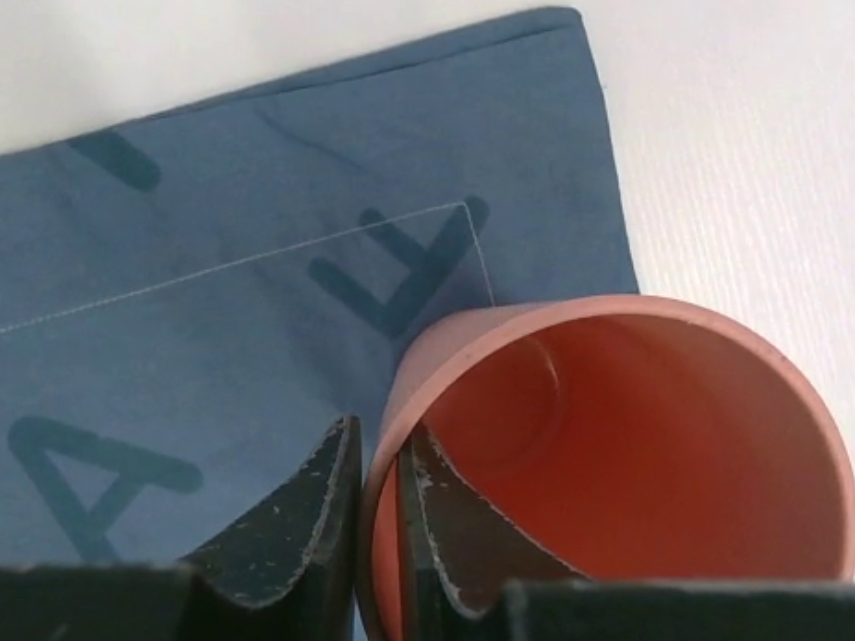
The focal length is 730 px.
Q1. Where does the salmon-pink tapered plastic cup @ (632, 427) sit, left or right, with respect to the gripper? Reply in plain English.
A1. To reach the salmon-pink tapered plastic cup @ (632, 427), the hand has to go right.

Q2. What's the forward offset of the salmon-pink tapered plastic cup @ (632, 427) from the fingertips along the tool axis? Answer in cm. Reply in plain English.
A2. The forward offset of the salmon-pink tapered plastic cup @ (632, 427) from the gripper's fingertips along the gripper's axis is 2.9 centimeters.

